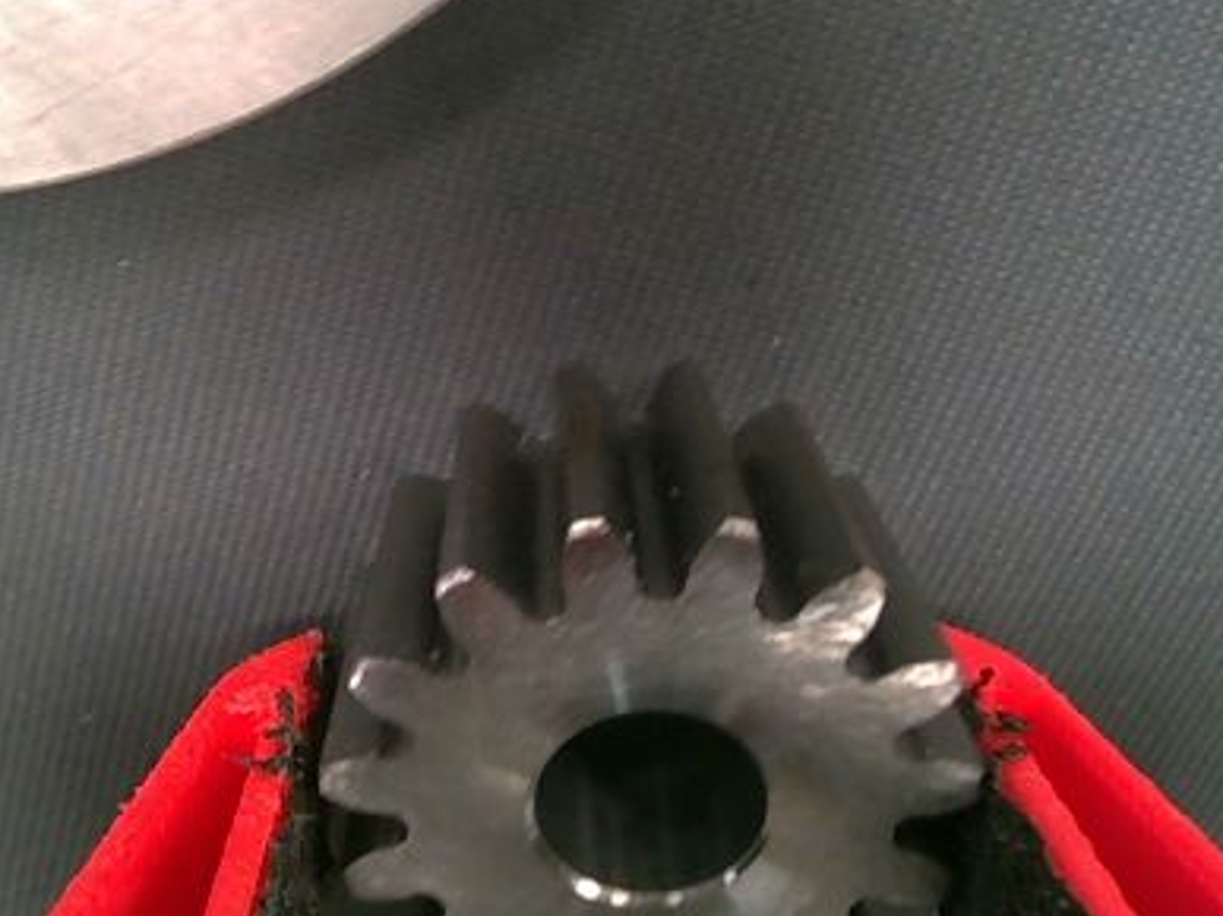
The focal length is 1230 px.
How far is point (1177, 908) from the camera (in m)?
0.068
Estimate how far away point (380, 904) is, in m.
0.113
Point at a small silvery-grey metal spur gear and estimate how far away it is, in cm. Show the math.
Location: (576, 810)
Endpoints: (359, 611), (937, 814)
Apparent size = sqrt((937 - 359)**2 + (814 - 611)**2) = 613 px
Actual size ~ 4.0 cm
Depth = focal length * actual size / apparent size = 1230 * 4.0 / 613 = 8.0 cm
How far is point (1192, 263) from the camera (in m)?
0.090
